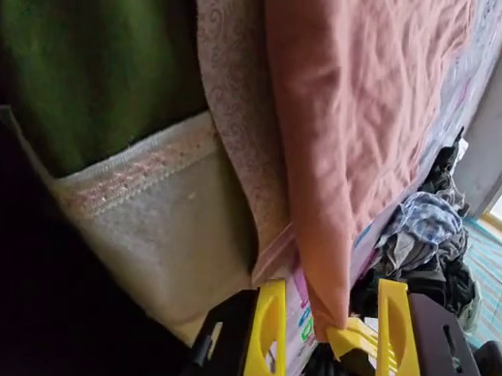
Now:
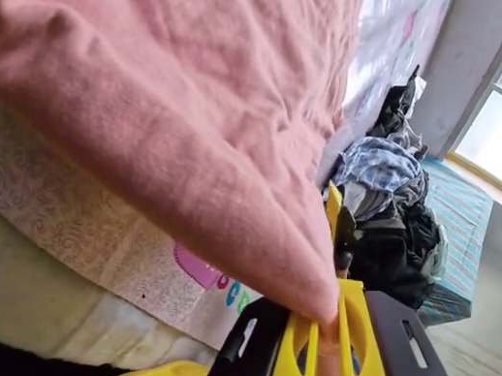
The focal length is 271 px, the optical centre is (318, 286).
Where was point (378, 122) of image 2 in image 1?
[428, 179]
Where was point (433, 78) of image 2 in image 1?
[475, 140]
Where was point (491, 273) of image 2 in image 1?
out of view
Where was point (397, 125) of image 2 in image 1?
[445, 183]
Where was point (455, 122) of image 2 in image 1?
[492, 183]
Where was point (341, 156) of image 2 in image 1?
[400, 206]
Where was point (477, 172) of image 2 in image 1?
out of view
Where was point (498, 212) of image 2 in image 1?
out of view
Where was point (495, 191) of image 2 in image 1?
out of view
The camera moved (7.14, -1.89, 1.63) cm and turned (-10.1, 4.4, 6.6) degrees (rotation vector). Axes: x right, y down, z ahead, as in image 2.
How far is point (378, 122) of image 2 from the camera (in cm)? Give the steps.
In image 1: (428, 179)
Lens distortion: too large to triangulate
Estimated depth ≈ 84.1 cm
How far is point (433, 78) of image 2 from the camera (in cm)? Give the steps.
In image 1: (475, 140)
Lens distortion: too large to triangulate
Estimated depth ≈ 146.6 cm
